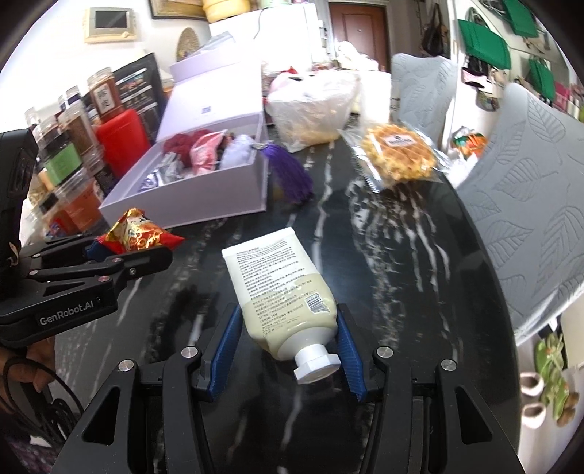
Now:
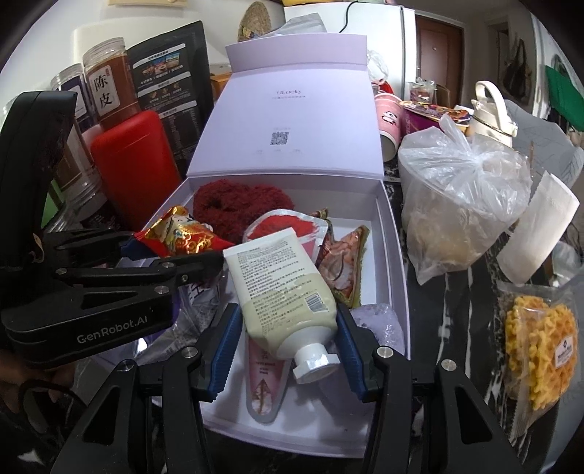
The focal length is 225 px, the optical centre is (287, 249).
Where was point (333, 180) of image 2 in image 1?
[235, 121]
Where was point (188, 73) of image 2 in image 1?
[150, 86]
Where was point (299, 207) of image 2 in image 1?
[221, 142]
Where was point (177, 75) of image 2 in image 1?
[143, 88]
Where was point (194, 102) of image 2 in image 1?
[155, 103]
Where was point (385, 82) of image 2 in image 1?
[291, 67]
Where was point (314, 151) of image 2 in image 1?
[224, 110]
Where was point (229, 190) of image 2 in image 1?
[182, 137]
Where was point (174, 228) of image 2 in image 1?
moved
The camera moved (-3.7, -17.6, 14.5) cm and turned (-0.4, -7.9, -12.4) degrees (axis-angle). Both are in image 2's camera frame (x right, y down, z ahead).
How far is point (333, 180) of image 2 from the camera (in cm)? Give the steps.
Same point in image 1: (235, 121)
Lens distortion: too large to triangulate
Depth ≈ 21.2 cm
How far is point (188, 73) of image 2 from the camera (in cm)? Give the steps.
Same point in image 1: (150, 86)
Lens distortion: too large to triangulate
Depth ≈ 22.3 cm
